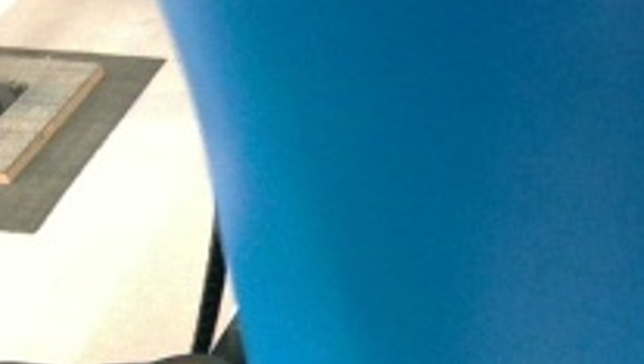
[request] Estimate depth: the spot at pixel 66,216.
[reply] ~1.40 m.
[request] Estimate depth: the spot at pixel 85,325.
[reply] ~1.17 m.
[request] Estimate depth: the spot at pixel 278,126.
[reply] ~0.05 m.
[request] Estimate depth: the spot at pixel 38,172.
[reply] ~1.52 m.
[request] Estimate depth: the spot at pixel 132,157.
[reply] ~1.55 m.
[request] Estimate depth: the spot at pixel 60,7.
[reply] ~2.21 m.
[request] Please tell me the depth of the spot at pixel 107,116 as seen from the camera.
[reply] ~1.68 m.
